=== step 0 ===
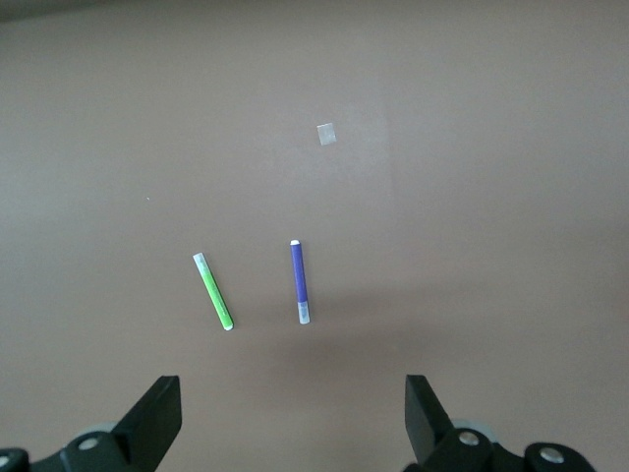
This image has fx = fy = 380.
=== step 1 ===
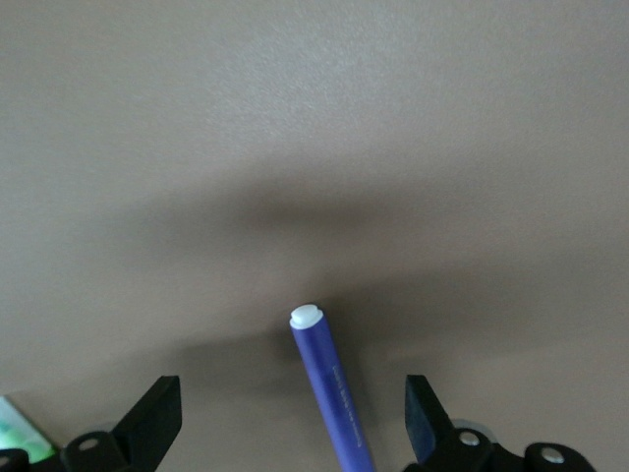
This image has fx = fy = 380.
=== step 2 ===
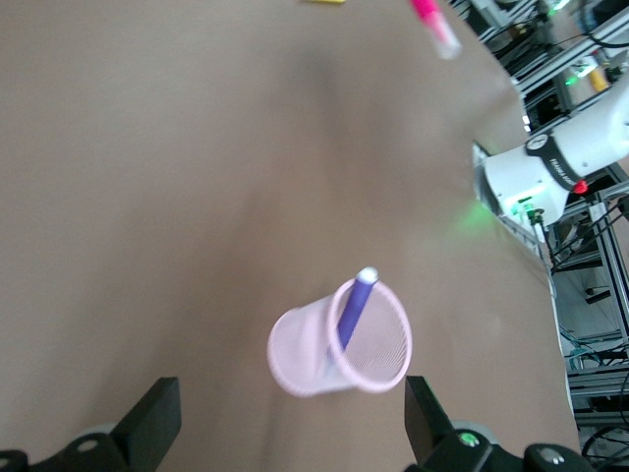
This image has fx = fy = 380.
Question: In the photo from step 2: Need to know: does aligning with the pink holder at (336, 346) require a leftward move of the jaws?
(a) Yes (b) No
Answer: b

